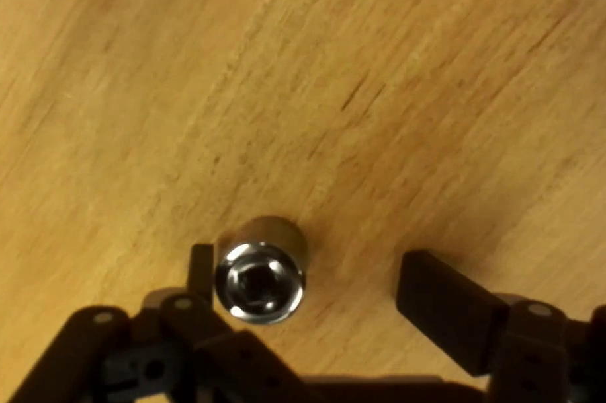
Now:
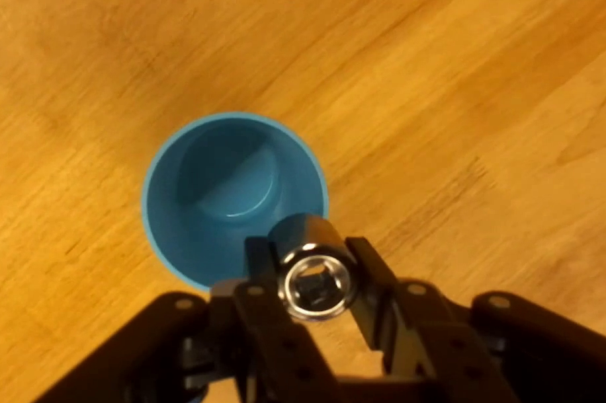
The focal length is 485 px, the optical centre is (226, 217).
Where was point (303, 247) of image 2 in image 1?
moved
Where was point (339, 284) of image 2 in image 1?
moved
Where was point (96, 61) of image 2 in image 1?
out of view
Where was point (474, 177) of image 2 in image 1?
out of view
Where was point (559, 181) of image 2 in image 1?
out of view
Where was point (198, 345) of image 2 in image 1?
on the gripper
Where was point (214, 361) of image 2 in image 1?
on the gripper
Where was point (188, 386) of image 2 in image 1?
on the gripper
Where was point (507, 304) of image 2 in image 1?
on the gripper
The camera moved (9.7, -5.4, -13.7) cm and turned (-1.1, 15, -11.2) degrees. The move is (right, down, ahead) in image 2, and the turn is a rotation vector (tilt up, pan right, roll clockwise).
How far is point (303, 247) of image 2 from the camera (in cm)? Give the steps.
In image 1: it moved, so can't triangulate
Depth ≈ 15.6 cm
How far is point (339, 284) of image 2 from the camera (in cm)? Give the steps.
In image 1: it moved, so can't triangulate
Depth ≈ 15.3 cm
